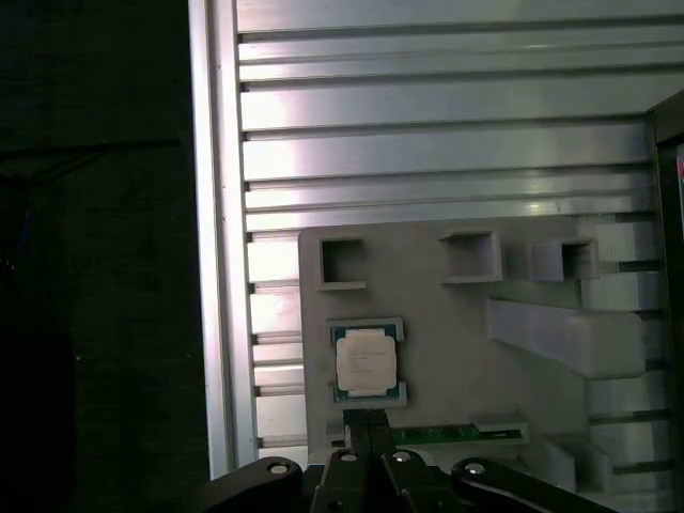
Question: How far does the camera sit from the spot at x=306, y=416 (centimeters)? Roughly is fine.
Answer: ~33 centimeters

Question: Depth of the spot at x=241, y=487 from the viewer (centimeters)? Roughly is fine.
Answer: ~10 centimeters

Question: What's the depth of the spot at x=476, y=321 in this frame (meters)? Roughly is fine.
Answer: ~0.33 meters

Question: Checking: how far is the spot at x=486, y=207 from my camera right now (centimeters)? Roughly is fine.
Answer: ~34 centimeters

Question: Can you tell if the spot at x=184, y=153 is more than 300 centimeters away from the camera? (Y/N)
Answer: N

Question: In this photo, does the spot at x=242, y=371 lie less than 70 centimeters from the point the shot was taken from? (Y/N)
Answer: Y

